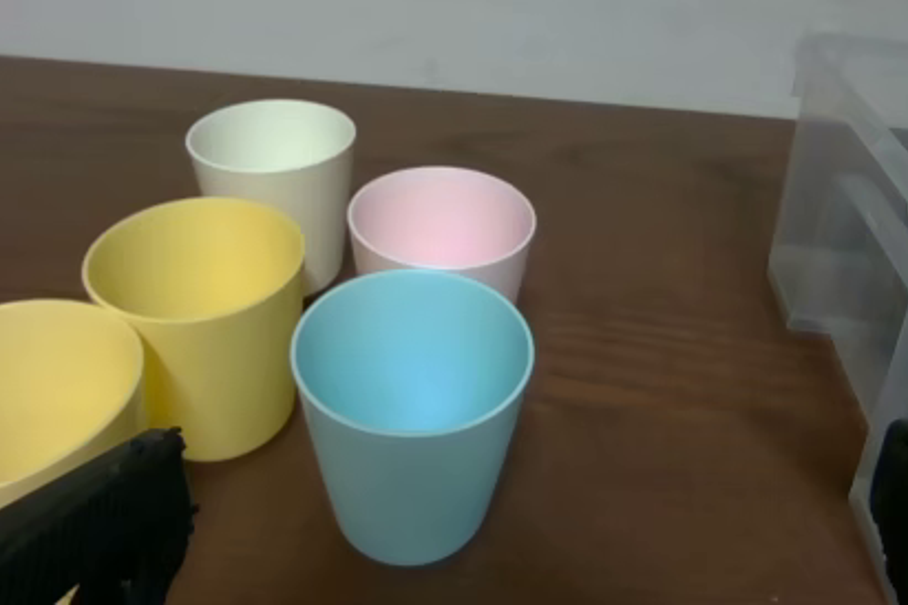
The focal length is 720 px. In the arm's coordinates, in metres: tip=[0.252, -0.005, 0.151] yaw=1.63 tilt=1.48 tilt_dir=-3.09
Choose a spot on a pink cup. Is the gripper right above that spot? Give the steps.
Pink cup: at (436, 217)
Where the gripper would land: below the picture
Gap right in the picture ≈ -0.028 m
Gap up in the picture ≈ 0.220 m
Picture right, in the arm's axes = (cos(yaw), sin(yaw)) = (cos(1.63), sin(1.63)) = (-0.059, 0.998)
Picture up, in the arm's axes = (-sin(yaw), cos(yaw)) = (-0.998, -0.059)
Move = gap right · picture right + gap up · picture up = -0.028 · (-0.059, 0.998) + 0.220 · (-0.998, -0.059) = (-0.218, -0.041) m
Target = tip + move = (0.252, -0.005) + (-0.218, -0.041) = (0.034, -0.046) m
Length of the move = √((-0.218)² + (-0.041)²) = 0.222 m
Lined up (within 0.02 m)? 0.222 ≥ 0.02, so no
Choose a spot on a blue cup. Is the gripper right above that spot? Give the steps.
Blue cup: at (412, 343)
Where the gripper would land: below the picture
Gap right in the picture ≈ -0.029 m
Gap up in the picture ≈ 0.142 m
Picture right, in the arm's axes = (cos(yaw), sin(yaw)) = (cos(1.63), sin(1.63)) = (-0.059, 0.998)
Picture up, in the arm's axes = (-sin(yaw), cos(yaw)) = (-0.998, -0.059)
Move = gap right · picture right + gap up · picture up = -0.029 · (-0.059, 0.998) + 0.142 · (-0.998, -0.059) = (-0.140, -0.037) m
Target = tip + move = (0.252, -0.005) + (-0.140, -0.037) = (0.112, -0.042) m
Length of the move = √((-0.140)² + (-0.037)²) = 0.145 m
Lined up (within 0.02 m)? 0.145 ≥ 0.02, so no
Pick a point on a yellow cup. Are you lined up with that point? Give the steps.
Yellow cup: at (191, 266)
Where the gripper would land: below the picture
Gap right in the picture ≈ -0.125 m
Gap up in the picture ≈ 0.176 m
Picture right, in the arm's axes = (cos(yaw), sin(yaw)) = (cos(1.63), sin(1.63)) = (-0.059, 0.998)
Picture up, in the arm's axes = (-sin(yaw), cos(yaw)) = (-0.998, -0.059)
Move = gap right · picture right + gap up · picture up = -0.125 · (-0.059, 0.998) + 0.176 · (-0.998, -0.059) = (-0.168, -0.135) m
Target = tip + move = (0.252, -0.005) + (-0.168, -0.135) = (0.084, -0.140) m
Length of the move = √((-0.168)² + (-0.135)²) = 0.216 m
Lined up (within 0.02 m)? 0.216 ≥ 0.02, so no
